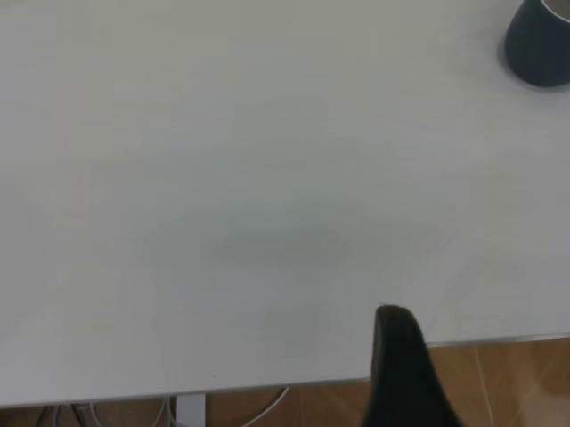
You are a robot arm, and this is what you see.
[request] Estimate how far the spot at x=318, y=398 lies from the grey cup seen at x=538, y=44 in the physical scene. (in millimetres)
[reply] 1028 millimetres
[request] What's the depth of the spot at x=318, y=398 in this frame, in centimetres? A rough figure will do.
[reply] 134 centimetres
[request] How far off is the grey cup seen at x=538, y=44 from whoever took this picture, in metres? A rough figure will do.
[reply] 0.52 metres
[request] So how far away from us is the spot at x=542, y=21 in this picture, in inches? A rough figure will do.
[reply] 20 inches
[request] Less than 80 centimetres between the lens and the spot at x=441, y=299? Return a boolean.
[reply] True
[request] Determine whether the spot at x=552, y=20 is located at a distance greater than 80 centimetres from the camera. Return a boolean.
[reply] False
